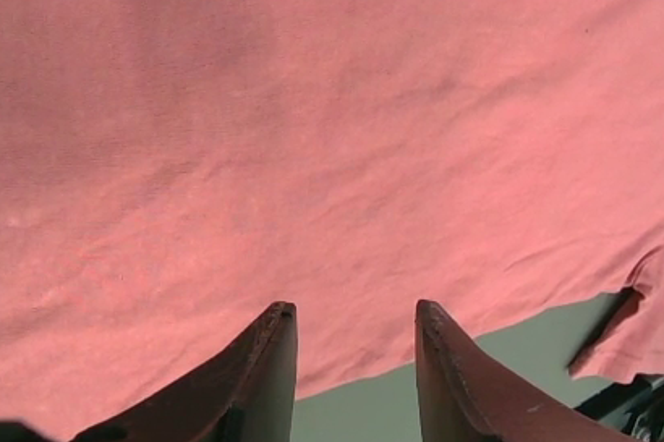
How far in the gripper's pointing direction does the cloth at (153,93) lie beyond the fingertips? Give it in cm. 5.8 cm.
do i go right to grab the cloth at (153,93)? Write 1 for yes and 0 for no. 0
